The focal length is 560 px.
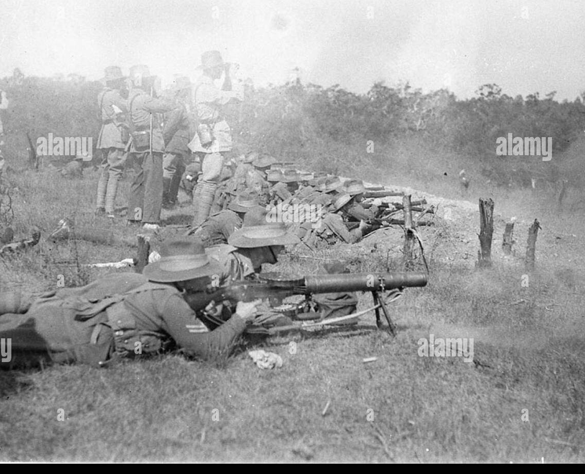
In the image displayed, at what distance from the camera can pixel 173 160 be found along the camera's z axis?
12.1m

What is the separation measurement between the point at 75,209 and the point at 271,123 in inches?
600

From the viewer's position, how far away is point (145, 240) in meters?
6.45

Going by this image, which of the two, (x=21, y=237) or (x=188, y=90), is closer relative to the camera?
(x=21, y=237)

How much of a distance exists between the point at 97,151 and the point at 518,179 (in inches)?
632

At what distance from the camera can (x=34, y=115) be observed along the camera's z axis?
1897cm

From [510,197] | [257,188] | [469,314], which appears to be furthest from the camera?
[510,197]

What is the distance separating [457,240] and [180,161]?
6.13m

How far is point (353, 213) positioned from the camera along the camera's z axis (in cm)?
1112

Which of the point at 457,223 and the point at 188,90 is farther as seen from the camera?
the point at 188,90

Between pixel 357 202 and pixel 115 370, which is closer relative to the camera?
pixel 115 370

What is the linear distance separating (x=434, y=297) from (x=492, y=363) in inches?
75.2

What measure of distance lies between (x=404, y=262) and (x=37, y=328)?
5547mm

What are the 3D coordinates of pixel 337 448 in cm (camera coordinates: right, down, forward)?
(31, 146, 384)

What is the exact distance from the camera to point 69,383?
430 cm

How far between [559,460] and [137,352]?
128 inches

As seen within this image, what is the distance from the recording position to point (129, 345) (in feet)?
14.7

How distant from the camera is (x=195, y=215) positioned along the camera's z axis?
1029 centimetres

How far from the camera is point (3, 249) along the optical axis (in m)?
7.00

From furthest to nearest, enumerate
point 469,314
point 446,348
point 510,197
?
point 510,197 > point 469,314 > point 446,348

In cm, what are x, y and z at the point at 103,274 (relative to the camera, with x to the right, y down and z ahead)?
(-227, 45, 671)

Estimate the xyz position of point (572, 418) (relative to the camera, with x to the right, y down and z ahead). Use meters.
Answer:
(2.25, 1.45, 4.47)

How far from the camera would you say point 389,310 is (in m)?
6.59
